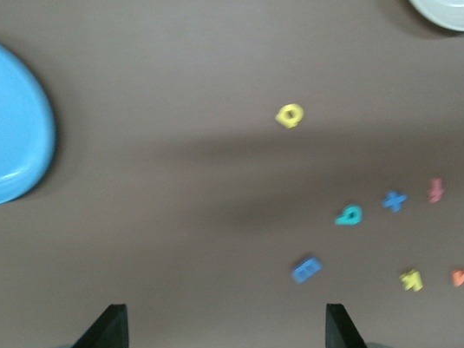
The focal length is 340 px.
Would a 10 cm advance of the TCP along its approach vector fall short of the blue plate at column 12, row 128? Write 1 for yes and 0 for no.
1
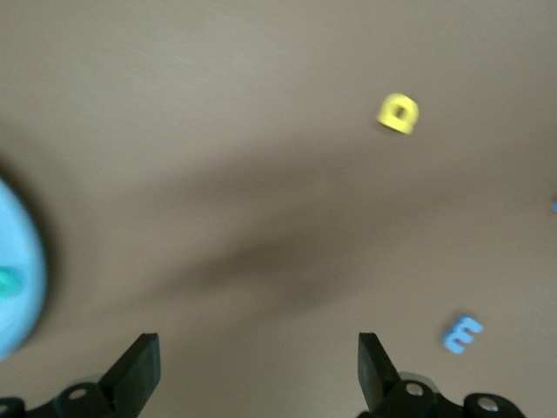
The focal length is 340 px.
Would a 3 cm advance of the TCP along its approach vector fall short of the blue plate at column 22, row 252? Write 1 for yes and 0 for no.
1
